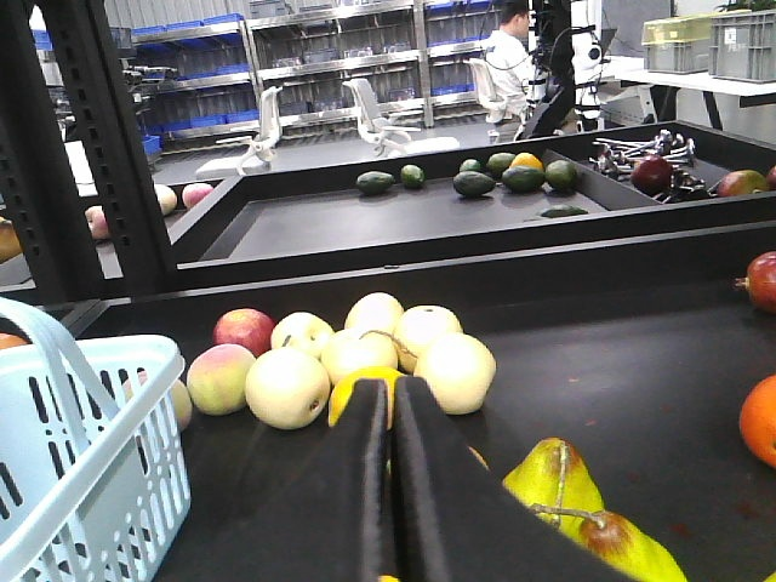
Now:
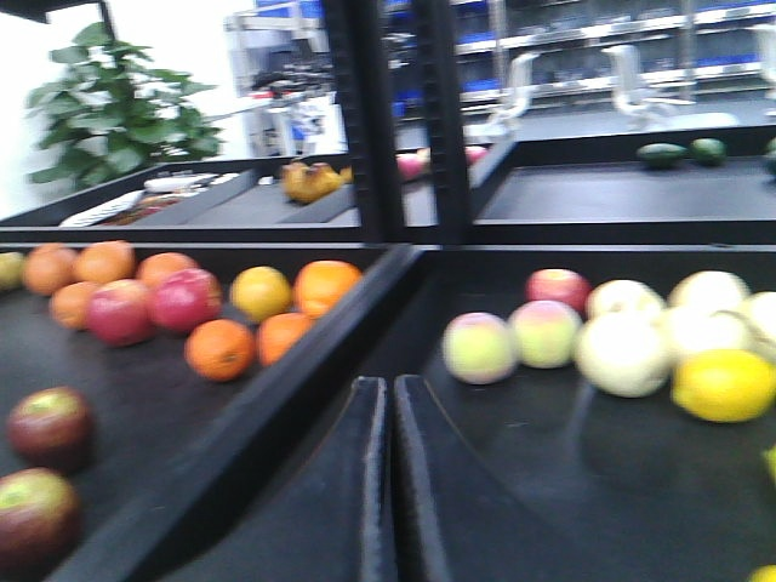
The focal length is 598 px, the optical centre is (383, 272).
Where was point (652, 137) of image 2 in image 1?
[369, 166]
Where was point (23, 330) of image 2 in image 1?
out of view
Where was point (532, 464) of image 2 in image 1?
[187, 524]
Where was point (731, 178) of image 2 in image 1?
[428, 200]
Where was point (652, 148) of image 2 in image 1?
[364, 176]
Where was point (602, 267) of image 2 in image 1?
[291, 300]
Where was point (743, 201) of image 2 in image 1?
[433, 220]
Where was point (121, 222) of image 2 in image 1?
out of view
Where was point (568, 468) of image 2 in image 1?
[221, 519]
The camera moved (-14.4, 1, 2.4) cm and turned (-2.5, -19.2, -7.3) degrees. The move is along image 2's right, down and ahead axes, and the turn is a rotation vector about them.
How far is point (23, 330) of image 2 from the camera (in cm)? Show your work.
In image 1: out of view, so can't triangulate
Depth ≈ 99.6 cm
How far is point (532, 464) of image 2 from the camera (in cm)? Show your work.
In image 1: (187, 524)
Lens distortion: small
With the camera's turn undone = (187, 524) rotated by (2.5, 19.2, 7.3) degrees = (369, 468)
Disparity in x = 369 − 532 = -163 px
Pixels from centre = 369 − 383 = -14 px
Depth = (focal length × move right − pixels from centre × move ahead) ÷ disparity = (598 × (-14.4) − (-14) × 2.4) ÷ (-163) = (-8611.2 − (-33.6)) ÷ (-163) = -8577.6 ÷ (-163) = 52.6 cm
